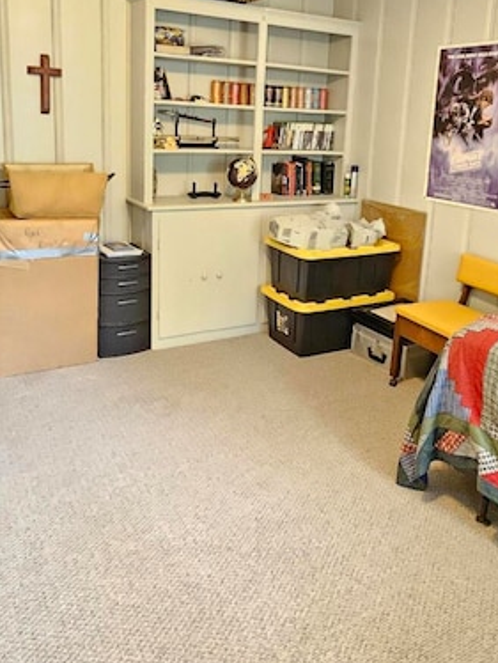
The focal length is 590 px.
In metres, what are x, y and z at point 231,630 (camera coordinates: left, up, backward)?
(0.05, -0.83, -1.90)

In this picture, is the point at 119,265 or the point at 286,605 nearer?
the point at 286,605

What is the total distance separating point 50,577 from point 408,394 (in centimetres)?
203

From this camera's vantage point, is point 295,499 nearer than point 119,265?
Yes

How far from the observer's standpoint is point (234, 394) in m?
3.27

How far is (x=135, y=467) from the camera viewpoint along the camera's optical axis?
262 cm

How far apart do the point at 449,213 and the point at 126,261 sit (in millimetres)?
1958

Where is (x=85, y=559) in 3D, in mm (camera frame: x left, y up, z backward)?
(536, -713, -2134)

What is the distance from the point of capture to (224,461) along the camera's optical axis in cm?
268

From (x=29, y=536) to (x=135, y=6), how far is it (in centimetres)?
288

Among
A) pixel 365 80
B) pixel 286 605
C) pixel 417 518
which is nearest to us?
pixel 286 605

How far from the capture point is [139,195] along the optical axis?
364cm

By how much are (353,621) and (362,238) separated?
7.76 feet

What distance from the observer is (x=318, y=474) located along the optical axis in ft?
8.62

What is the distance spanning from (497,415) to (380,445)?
0.75 meters

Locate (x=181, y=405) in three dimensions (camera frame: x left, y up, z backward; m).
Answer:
(0.34, -0.33, -3.13)

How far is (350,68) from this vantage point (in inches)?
156

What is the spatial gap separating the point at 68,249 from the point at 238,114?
5.16 ft

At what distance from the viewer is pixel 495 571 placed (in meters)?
2.16

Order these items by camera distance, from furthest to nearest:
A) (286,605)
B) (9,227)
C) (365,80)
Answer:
(365,80) > (9,227) > (286,605)

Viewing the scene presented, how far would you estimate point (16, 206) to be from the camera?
3.23 meters

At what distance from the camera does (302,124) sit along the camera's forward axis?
402 cm

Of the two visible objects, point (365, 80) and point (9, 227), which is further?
point (365, 80)
